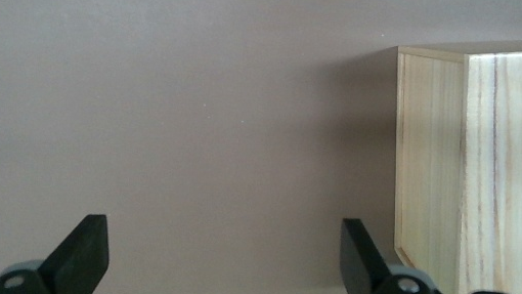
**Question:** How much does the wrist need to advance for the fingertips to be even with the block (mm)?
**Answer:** Approximately 266 mm.

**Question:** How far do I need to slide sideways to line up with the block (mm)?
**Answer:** Right 271 mm.

